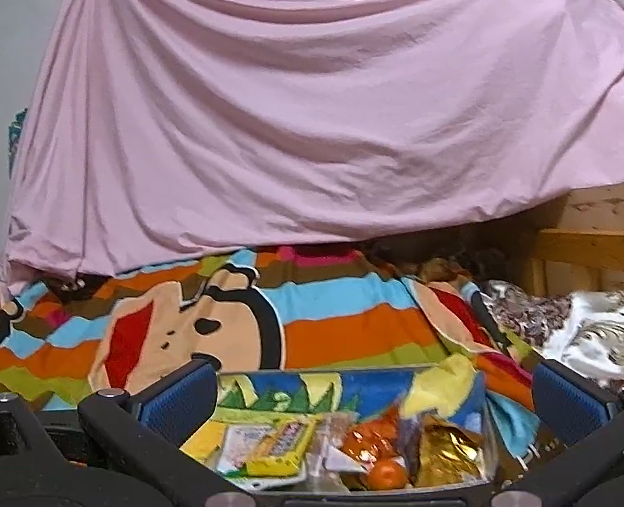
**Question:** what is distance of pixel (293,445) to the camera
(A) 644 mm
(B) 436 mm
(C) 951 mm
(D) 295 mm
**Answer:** (B)

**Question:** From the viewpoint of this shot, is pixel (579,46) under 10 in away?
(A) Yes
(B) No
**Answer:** (B)

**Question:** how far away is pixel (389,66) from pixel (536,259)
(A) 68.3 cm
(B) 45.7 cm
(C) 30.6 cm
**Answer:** (B)

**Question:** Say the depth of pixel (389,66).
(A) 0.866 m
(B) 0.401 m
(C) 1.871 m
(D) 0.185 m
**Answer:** (A)

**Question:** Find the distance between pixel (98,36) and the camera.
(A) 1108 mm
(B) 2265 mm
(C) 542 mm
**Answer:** (A)

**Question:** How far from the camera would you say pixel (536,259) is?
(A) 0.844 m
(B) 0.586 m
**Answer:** (A)

